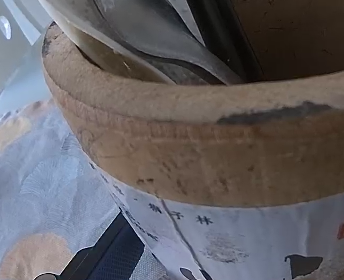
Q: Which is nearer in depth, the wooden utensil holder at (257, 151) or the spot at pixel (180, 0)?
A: Between the wooden utensil holder at (257, 151) and the spot at pixel (180, 0), the lens is nearest to the wooden utensil holder at (257, 151).
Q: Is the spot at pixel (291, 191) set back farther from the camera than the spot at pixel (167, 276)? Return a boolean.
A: False
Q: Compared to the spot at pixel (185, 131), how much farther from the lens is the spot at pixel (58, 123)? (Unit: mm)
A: How much farther the spot at pixel (58, 123) is than the spot at pixel (185, 131) from the camera: 229 mm.
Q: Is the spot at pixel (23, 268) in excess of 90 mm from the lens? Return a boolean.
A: True
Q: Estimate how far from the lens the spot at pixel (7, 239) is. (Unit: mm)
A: From the lens, the spot at pixel (7, 239) is about 190 mm away.
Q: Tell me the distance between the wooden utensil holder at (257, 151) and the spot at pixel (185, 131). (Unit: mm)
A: From the wooden utensil holder at (257, 151) to the spot at pixel (185, 131) it is 9 mm.
